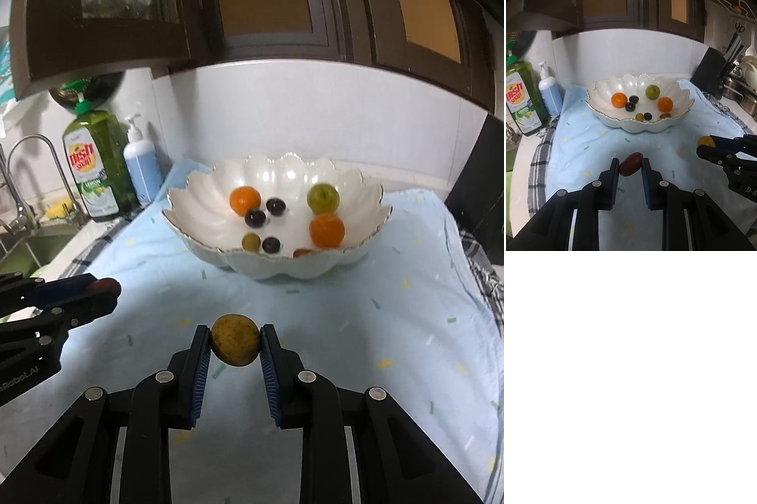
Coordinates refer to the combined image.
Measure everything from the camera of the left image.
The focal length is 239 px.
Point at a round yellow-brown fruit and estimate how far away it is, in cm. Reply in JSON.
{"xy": [236, 345], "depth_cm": 10.8}
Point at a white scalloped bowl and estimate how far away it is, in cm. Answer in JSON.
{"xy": [200, 209], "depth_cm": 34.0}
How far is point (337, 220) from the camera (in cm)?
25.5
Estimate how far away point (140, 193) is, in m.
0.418
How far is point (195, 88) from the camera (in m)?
0.330
